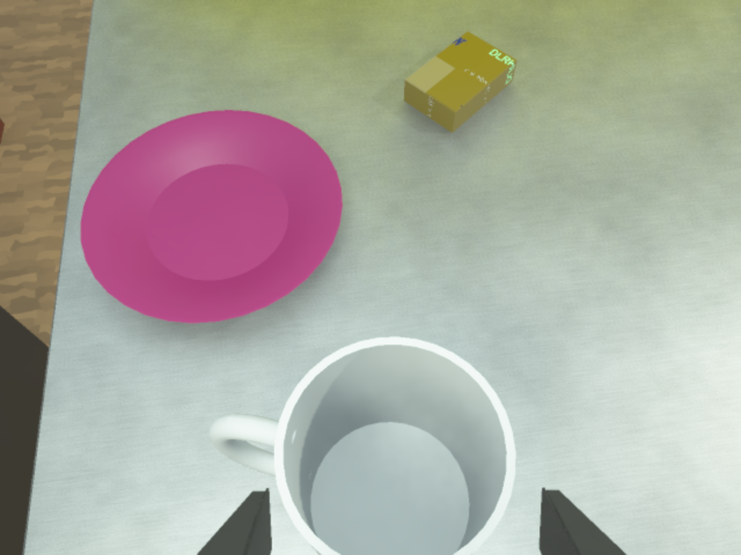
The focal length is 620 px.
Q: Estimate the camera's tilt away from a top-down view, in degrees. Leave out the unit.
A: 29
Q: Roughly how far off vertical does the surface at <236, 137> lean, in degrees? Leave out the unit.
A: 68
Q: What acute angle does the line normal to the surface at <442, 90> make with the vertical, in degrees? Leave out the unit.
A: 0
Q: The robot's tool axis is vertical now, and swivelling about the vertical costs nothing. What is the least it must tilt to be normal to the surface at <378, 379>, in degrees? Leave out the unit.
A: 90
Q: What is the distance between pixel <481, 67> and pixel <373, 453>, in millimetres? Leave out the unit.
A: 270
